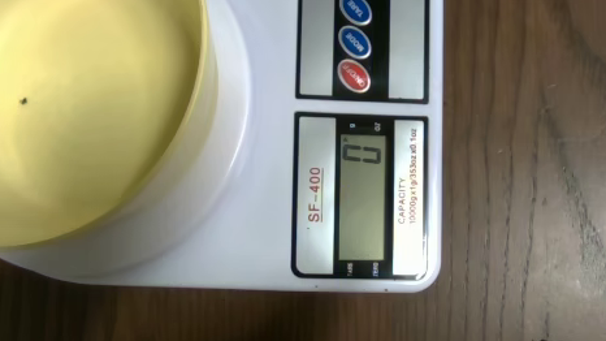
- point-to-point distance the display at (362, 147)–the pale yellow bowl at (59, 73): 12.1 cm
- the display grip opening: 1.9 cm
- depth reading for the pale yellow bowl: 16.0 cm
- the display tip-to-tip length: 5.1 cm
